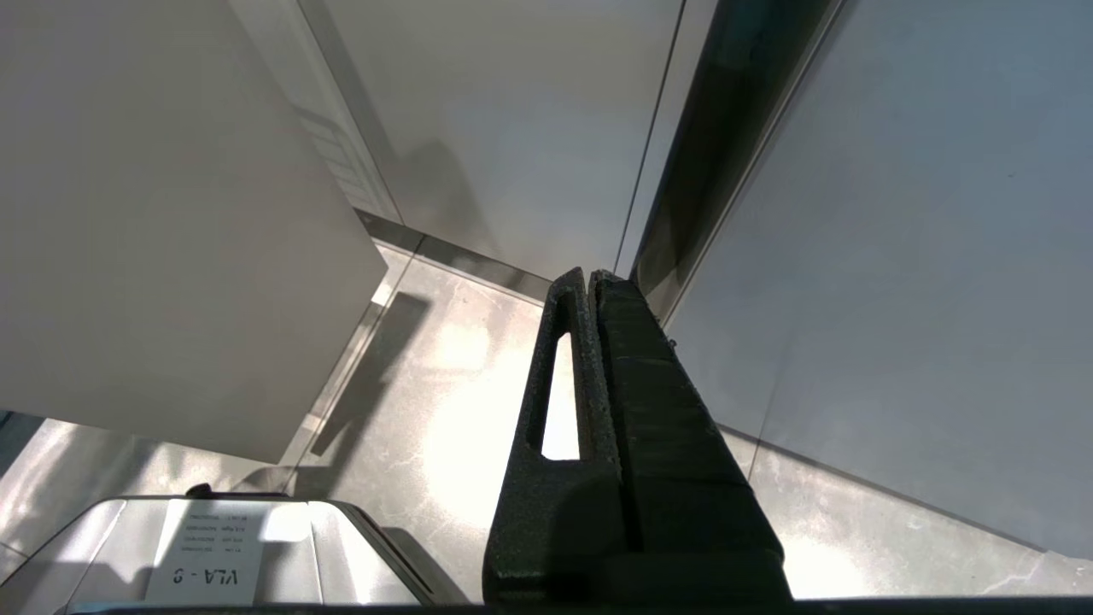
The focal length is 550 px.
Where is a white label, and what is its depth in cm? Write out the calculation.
Location: (210, 547)
Endpoints: (157, 551), (262, 554)
Size in the image = √((262 - 157)² + (554 - 551)²) = 105 px
Physical size ≈ 10.2 cm
Distance from the camera = focal length · physical size / size in the image = 550 · 10.2 / 105 = 53.4 cm
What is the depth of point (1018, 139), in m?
0.237
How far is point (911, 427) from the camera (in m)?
0.558
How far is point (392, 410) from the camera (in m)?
0.838
